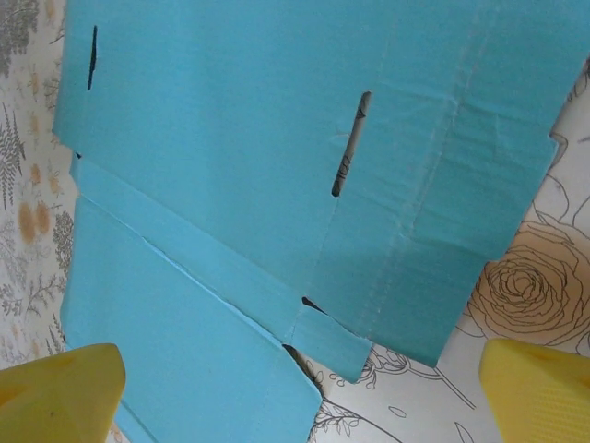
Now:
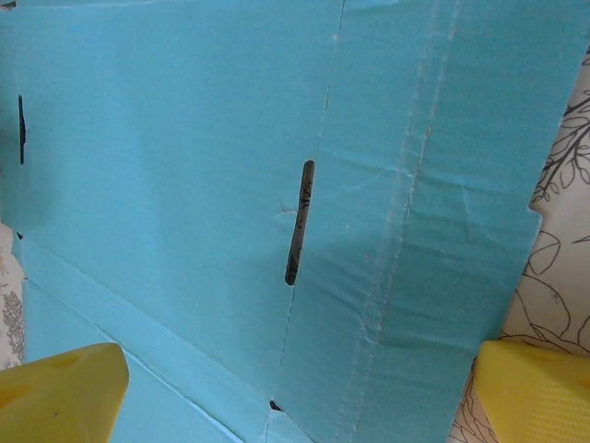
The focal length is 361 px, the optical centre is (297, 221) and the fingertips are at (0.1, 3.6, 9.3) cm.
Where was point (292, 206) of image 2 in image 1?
[347, 130]
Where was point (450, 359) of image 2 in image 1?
[467, 261]
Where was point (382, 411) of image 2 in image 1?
[405, 295]
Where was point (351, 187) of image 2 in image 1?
[402, 113]
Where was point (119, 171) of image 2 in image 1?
[183, 96]
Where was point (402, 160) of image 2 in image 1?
[450, 89]
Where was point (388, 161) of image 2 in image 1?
[438, 90]
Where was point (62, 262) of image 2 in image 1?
[118, 180]
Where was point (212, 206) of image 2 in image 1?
[270, 129]
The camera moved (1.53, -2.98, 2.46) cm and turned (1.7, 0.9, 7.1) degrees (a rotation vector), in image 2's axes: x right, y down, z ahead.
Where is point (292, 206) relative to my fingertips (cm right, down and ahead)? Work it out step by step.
Same point in image 1: (347, 130)
Lens distortion: small
Without the rotation = (347, 130) rotated by (-1.7, -0.9, -7.1) degrees = (330, 136)
Disparity in y = 136 - 206 = -70 px
Pixels from centre = 136 - 221 = -85 px
Depth = (focal length × move down - pixels from centre × move ahead) / disparity = (361 × (-2.98) - (-85) × 2.46) / (-70) = (-1075.78 - (-209.1)) / (-70) = -866.68 / (-70) = 12.4 cm
Right of the camera = (x - centre x) × depth / focal length = (292 - 297) × 12.4 / 361 = -0.2 cm
Down from the camera = (y - centre y) × depth / focal length = (206 - 221) × 12.4 / 361 = -0.5 cm
From the fingertips = (right, down, depth) - fingertips = (-0.2, -0.5, 12.4) - (0.1, 3.6, 9.3) = (-0.3, -4.1, 3.1) cm
Would the fingertips close on that exact spot? no
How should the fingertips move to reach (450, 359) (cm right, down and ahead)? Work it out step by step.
Same point in image 1: (467, 261)
Lens distortion: small
Without the rotation = (467, 261) rotated by (-1.7, -0.9, -7.1) degrees = (465, 251)
Disparity in y = 251 - 359 = -108 px
Pixels from centre = 251 - 221 = 30 px
Depth = (focal length × move down - pixels from centre × move ahead) / disparity = (361 × (-2.98) - 30 × 2.46) / (-108) = (-1075.78 - 73.8) / (-108) = -1149.58 / (-108) = 10.6 cm
Right of the camera = (x - centre x) × depth / focal length = (450 - 297) × 10.6 / 361 = 4.5 cm
Down from the camera = (y - centre y) × depth / focal length = (359 - 221) × 10.6 / 361 = 4.1 cm
From the fingertips = (right, down, depth) - fingertips = (4.5, 4.1, 10.6) - (0.1, 3.6, 9.3) = (4.4, 0.5, 1.3) cm
Would the fingertips close on that exact spot? maybe
